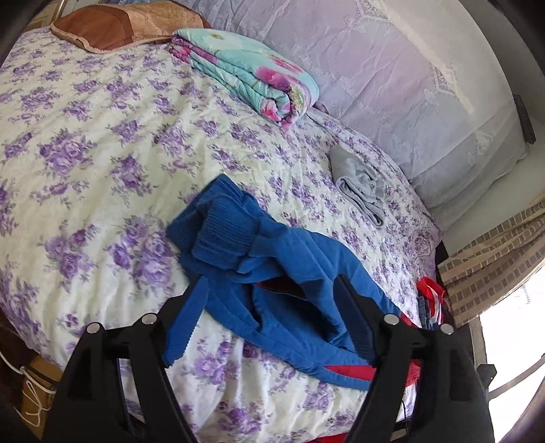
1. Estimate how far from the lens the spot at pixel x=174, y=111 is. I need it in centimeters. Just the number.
27.3
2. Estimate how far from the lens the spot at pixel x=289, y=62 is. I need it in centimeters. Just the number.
60.3
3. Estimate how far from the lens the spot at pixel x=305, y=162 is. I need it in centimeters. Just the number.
49.3
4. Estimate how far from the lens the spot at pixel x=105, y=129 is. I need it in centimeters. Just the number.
17.5
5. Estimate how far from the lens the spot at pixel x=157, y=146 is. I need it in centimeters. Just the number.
21.9
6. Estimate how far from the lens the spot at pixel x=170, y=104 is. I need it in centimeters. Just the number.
27.6
